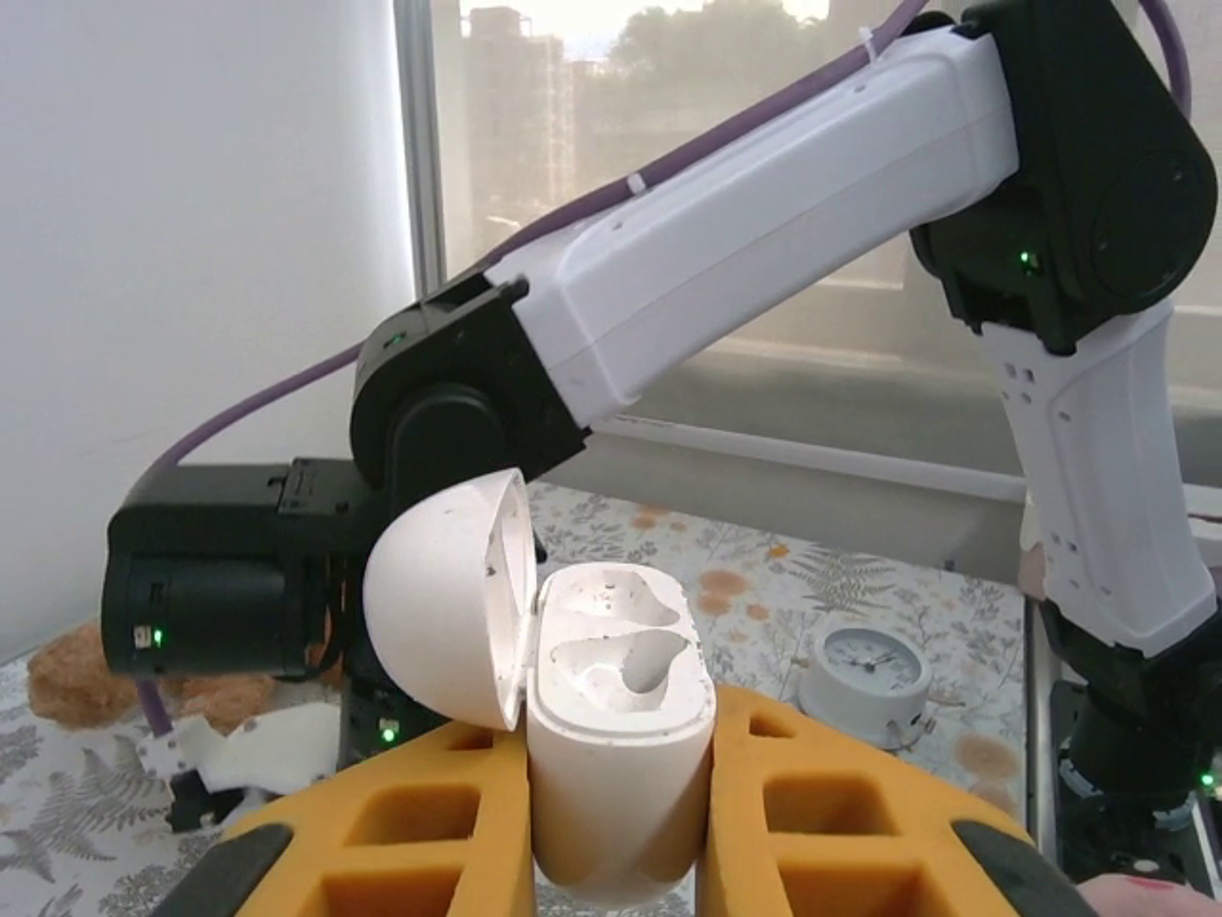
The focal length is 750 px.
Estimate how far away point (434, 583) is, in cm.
7.7
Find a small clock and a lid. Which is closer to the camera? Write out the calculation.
Small clock: pixel (867, 679), depth: about 51.3 cm
Lid: pixel (451, 574), depth: about 7.7 cm
Depths: 7.7 < 51.3
Closer: lid
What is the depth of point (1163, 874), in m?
0.41
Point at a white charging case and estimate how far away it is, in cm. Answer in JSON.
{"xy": [600, 654], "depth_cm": 8.3}
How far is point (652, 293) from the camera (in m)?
0.24
